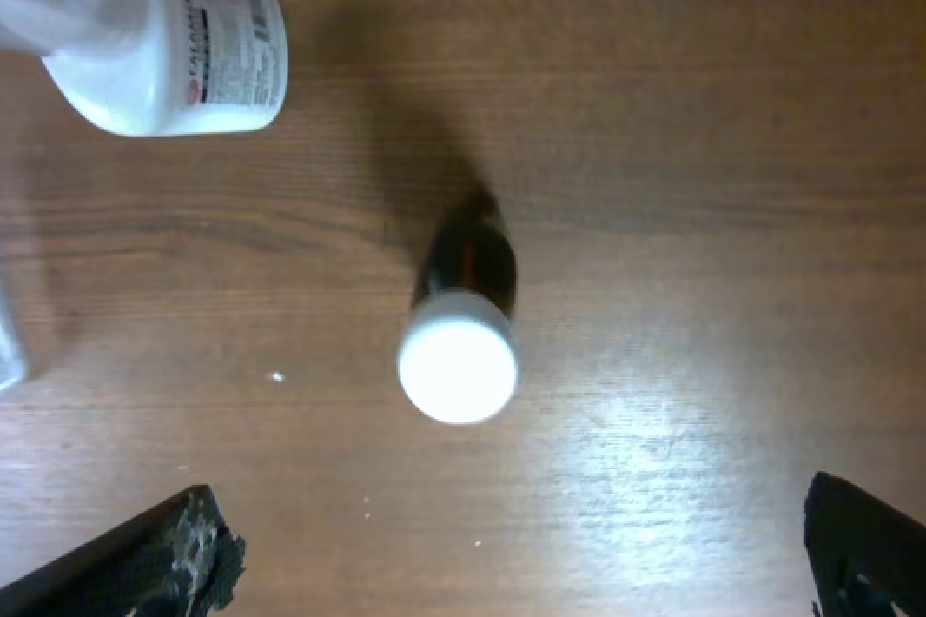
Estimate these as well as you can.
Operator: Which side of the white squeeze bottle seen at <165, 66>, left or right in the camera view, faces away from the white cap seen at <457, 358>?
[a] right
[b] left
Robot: b
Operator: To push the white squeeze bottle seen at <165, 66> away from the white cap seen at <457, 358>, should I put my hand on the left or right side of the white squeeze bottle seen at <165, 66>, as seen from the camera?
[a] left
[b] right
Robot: b
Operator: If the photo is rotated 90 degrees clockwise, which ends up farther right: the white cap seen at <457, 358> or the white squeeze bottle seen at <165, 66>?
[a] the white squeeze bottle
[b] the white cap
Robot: a
